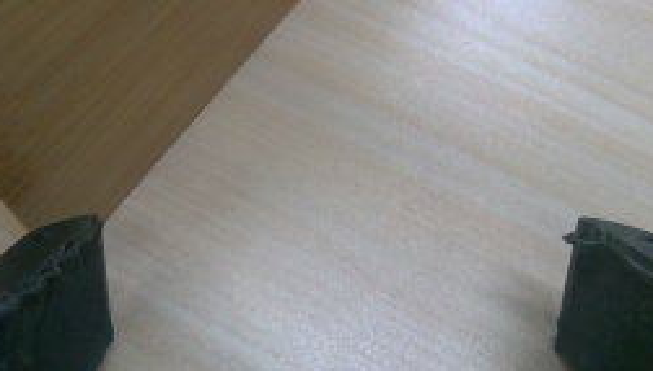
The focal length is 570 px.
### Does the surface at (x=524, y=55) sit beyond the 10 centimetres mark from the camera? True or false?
True

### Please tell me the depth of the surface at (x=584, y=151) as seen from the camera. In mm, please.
126 millimetres from the camera.

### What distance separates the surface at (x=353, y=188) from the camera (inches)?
Maybe 4.6 inches.

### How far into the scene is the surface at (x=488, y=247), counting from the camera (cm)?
11.3 centimetres, roughly.

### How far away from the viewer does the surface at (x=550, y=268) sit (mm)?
It's roughly 112 millimetres from the lens.

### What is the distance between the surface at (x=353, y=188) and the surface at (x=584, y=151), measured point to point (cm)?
It's about 5.1 centimetres.

